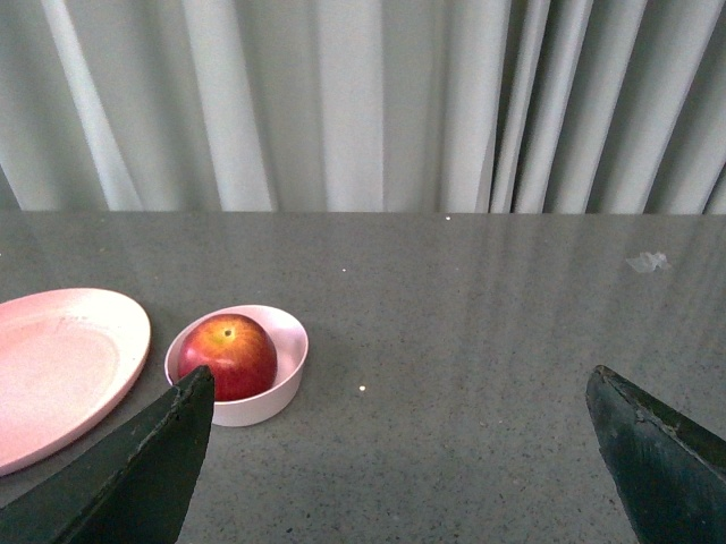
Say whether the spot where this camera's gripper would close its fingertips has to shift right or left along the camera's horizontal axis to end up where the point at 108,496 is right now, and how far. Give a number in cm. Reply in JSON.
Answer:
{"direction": "left", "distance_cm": 4.5}

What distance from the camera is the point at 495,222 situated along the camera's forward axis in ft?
2.28

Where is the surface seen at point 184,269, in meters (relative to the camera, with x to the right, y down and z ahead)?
(-0.230, -0.010, 0.580)

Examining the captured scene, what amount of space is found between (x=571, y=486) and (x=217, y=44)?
2.072ft

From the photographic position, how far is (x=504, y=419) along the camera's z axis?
379 millimetres

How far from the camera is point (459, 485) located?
330 millimetres

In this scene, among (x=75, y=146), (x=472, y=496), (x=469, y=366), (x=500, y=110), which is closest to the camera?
(x=472, y=496)

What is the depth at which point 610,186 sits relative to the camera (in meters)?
0.69

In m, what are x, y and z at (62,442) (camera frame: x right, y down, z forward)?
(-0.231, 0.127, 0.344)

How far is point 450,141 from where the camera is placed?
66.1 centimetres

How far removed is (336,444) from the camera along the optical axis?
35.8cm

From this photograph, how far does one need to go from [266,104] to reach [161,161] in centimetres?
19.5

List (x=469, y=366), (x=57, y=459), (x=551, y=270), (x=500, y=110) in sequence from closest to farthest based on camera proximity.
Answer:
(x=57, y=459), (x=469, y=366), (x=551, y=270), (x=500, y=110)

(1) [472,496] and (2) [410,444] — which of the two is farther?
(2) [410,444]

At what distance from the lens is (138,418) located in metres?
0.08

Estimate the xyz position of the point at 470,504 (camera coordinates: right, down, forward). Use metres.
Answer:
(0.075, 0.161, 0.317)

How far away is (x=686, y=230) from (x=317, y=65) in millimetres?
593

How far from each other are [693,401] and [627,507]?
15.54 inches

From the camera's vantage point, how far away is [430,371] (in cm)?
42.6

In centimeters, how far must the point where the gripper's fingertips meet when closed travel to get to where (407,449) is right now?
28.1

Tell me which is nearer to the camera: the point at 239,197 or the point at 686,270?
the point at 686,270

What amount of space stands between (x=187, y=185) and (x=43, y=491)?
2.466ft

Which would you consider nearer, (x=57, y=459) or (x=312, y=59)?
(x=57, y=459)

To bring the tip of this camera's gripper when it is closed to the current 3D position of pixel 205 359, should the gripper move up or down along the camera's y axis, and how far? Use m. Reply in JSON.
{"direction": "down", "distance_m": 0.041}

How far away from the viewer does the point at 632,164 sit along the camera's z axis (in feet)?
2.17

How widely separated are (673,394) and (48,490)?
0.47 m

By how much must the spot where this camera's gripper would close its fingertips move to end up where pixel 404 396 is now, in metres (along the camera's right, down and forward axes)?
(0.028, 0.083, 0.300)
